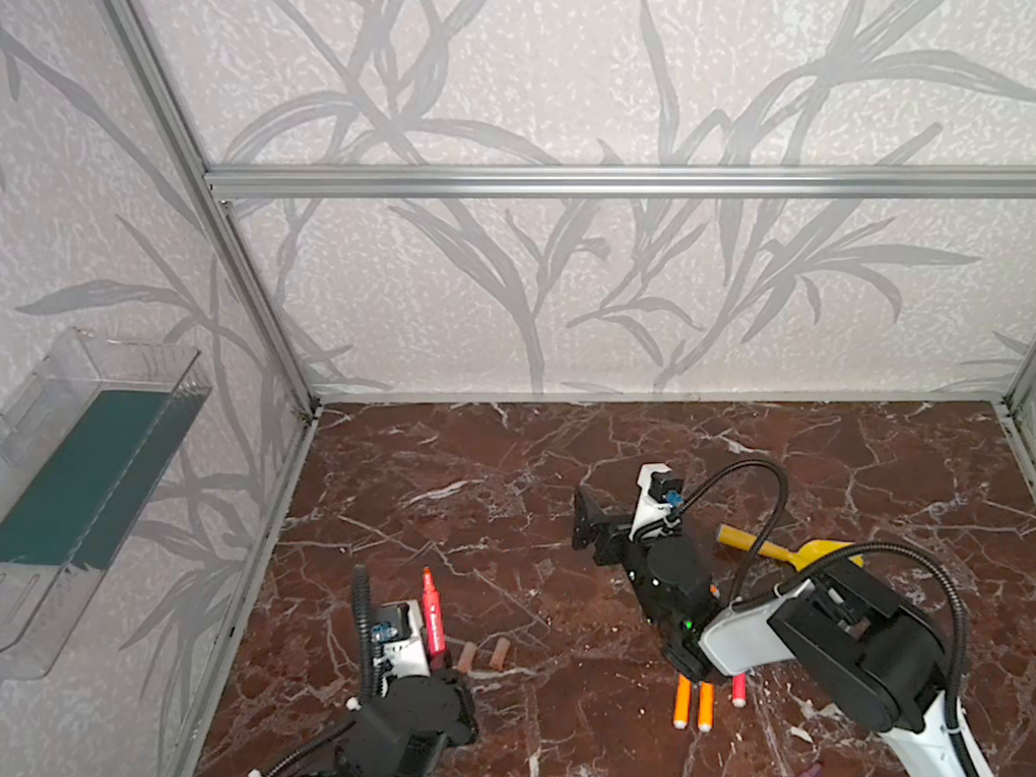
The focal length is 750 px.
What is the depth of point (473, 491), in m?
1.121
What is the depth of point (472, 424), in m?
1.217
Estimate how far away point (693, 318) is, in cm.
116.7
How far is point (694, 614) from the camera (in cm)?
82.5
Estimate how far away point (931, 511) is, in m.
1.099
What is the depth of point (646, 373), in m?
1.244
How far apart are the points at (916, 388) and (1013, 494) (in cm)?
25.1
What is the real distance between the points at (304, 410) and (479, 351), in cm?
32.4
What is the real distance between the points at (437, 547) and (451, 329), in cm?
35.4
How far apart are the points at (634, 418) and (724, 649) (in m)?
0.527
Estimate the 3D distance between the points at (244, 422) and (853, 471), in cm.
91.9
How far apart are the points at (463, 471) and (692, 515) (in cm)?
35.5
